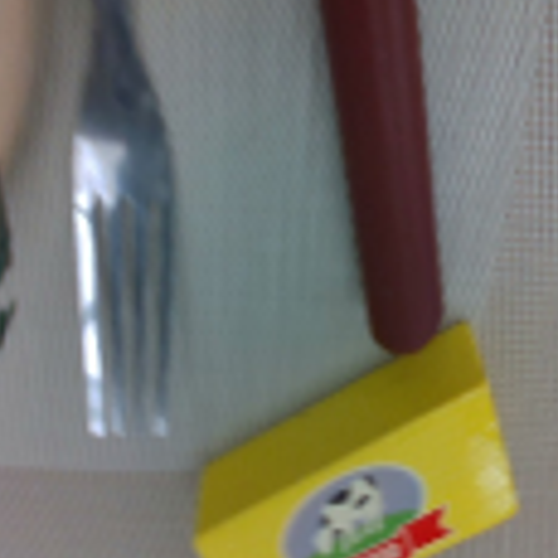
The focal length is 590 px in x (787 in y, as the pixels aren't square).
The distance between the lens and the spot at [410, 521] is 16.5 centimetres.
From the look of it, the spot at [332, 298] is 15.6 centimetres from the camera.
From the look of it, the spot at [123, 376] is 16.3 centimetres from the camera.
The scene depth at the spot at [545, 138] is 14.1 centimetres.
